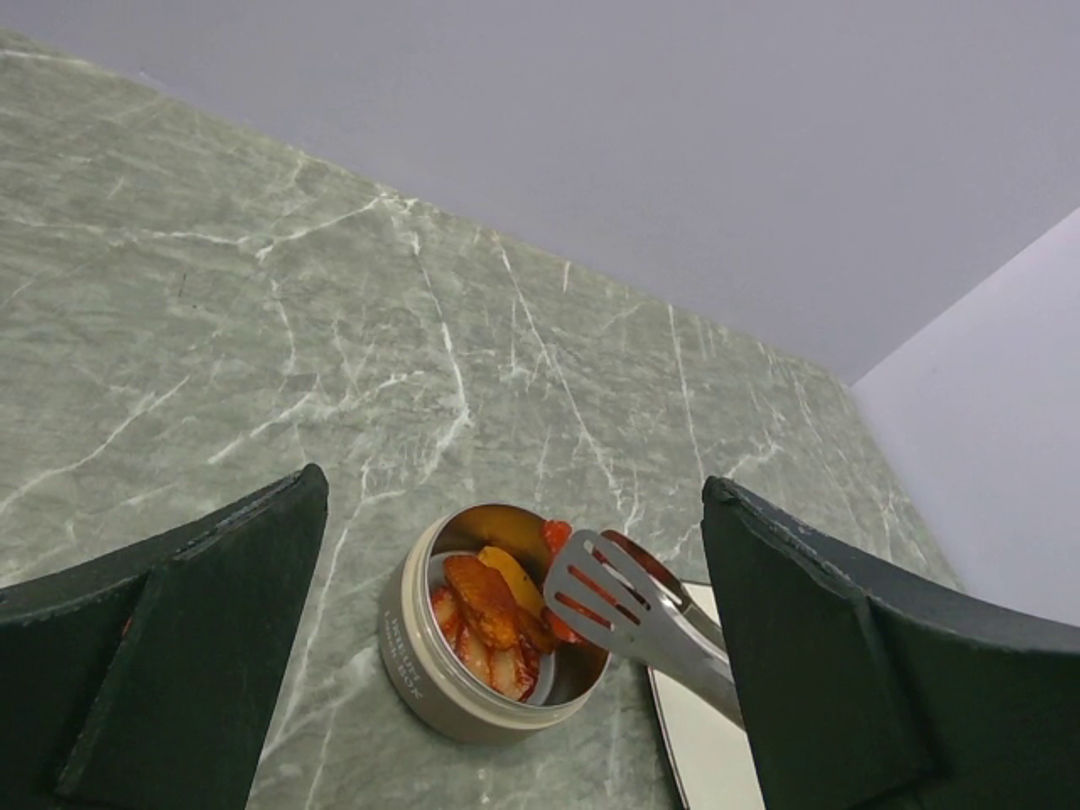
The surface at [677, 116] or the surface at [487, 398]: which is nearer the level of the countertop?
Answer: the surface at [487, 398]
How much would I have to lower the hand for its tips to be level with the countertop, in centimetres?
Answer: 20.8 centimetres
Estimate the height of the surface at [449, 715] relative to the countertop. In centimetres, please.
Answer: 2.9 centimetres
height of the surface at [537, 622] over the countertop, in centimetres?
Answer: 2.2 centimetres
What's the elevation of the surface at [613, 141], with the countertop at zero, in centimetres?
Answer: 12.9 centimetres
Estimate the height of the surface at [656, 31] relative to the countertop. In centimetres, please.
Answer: 22.5 centimetres
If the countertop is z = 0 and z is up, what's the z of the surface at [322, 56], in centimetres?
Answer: 7.8 centimetres
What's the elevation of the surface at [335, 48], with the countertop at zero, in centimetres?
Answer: 8.9 centimetres
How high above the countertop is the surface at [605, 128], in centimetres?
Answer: 13.6 centimetres
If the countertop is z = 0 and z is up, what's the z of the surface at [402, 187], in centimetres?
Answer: 0.0 centimetres
